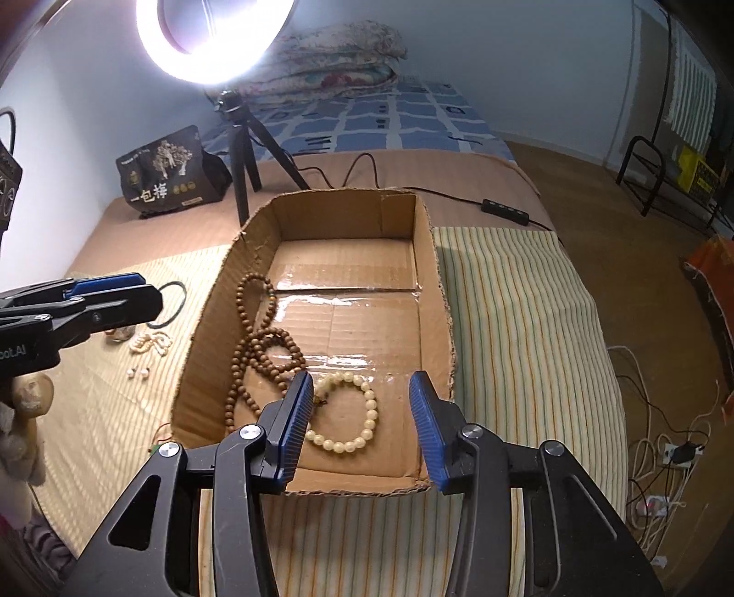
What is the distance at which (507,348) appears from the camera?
22.0 centimetres

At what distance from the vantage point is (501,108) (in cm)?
111.6

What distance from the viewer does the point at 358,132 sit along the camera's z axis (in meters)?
0.58

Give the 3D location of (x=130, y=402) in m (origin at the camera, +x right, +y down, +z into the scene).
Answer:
(-0.247, 0.103, 0.213)

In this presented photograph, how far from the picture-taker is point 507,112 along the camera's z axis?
113.0 cm

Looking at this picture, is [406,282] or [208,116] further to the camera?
[208,116]

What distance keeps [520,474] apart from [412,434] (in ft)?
0.43

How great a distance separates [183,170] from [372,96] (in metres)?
0.78

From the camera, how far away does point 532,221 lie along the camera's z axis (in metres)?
0.32

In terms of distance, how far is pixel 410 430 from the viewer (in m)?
0.18

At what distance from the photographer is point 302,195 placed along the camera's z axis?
277mm

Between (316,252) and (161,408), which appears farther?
(316,252)

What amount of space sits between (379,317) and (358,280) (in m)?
0.04

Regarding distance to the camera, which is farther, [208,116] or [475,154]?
[208,116]

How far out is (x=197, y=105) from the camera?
29.24 inches

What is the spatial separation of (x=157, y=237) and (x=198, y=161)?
0.15 m

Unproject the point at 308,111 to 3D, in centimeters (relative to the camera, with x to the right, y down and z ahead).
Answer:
(-17.0, -62.9, 75.2)

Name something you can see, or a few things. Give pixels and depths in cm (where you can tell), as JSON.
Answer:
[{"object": "open cardboard box", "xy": [432, 257], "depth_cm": 21.3}, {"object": "pale bead bracelet", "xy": [370, 416]}, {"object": "long brown wooden bead necklace", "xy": [257, 349]}]
